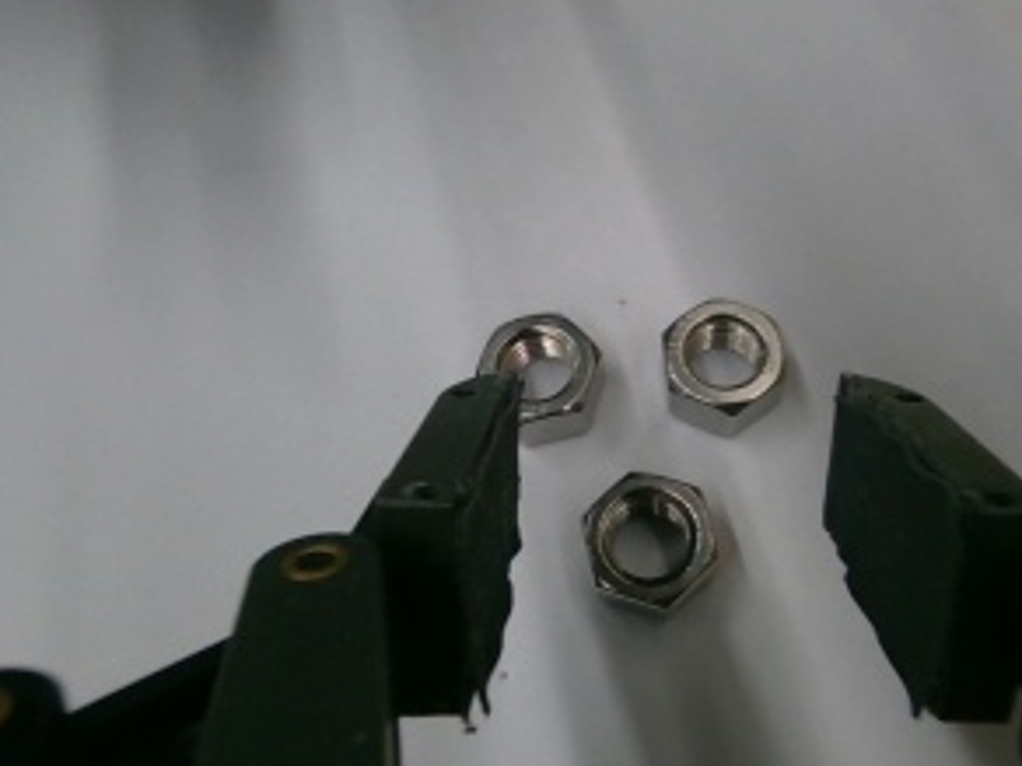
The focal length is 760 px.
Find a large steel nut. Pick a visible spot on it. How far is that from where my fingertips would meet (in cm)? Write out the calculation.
Where the fingertips would meet: at (660, 432), depth ≈ 11.2 cm
Large steel nut: at (645, 494), depth ≈ 12.6 cm
Ahead = object depth - fingertip depth = 12.6 - 11.2 = 1.4 cm
Right of the fingertips ≈ -0.1 cm
Down from the fingertips ≈ 1.1 cm
Straight-line distance = √(ahead² + right² + down²) = √(1.4² + (-0.1)² + 1.1²) = 1.8 cm
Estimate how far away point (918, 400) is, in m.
0.091
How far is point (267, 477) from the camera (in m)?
0.141
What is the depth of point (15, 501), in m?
0.141
